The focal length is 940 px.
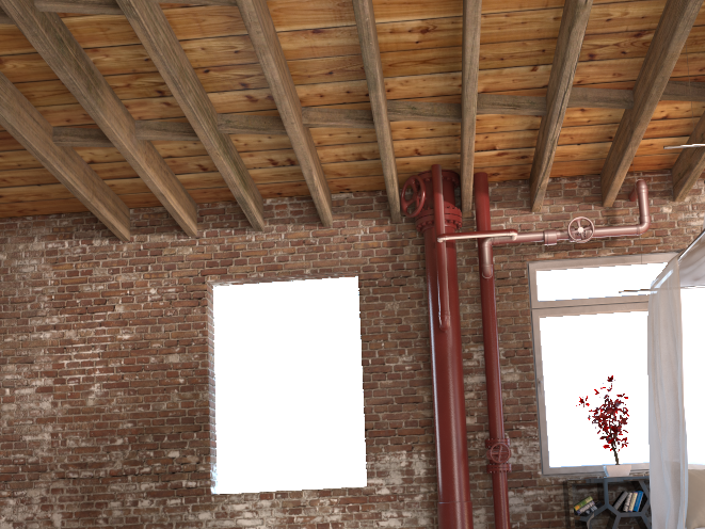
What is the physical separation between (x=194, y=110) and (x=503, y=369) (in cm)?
328

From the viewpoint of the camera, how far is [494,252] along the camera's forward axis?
7895 mm

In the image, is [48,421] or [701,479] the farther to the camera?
[48,421]

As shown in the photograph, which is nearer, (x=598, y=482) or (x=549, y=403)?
(x=598, y=482)

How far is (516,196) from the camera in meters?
8.00

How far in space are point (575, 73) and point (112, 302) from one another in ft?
13.9

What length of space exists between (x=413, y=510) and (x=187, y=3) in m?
4.24

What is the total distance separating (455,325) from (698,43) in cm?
272

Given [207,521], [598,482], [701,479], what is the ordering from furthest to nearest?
1. [207,521]
2. [598,482]
3. [701,479]

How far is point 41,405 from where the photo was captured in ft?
26.1

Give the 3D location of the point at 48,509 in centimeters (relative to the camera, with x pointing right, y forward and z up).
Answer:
(-253, 774, -204)

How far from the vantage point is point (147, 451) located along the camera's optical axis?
25.5 feet

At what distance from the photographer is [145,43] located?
5.31 m

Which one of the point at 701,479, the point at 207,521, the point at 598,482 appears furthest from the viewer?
the point at 207,521

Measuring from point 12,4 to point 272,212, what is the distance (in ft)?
11.5

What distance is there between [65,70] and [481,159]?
132 inches

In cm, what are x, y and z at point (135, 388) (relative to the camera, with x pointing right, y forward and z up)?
(-182, 792, -105)

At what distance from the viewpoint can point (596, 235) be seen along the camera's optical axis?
745cm

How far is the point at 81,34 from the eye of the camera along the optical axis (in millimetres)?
5709

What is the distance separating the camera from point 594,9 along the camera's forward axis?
5.63 m

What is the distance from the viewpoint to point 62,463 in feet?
25.7

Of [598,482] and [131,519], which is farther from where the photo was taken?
[131,519]

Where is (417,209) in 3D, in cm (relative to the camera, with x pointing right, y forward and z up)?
(52, 763, 43)
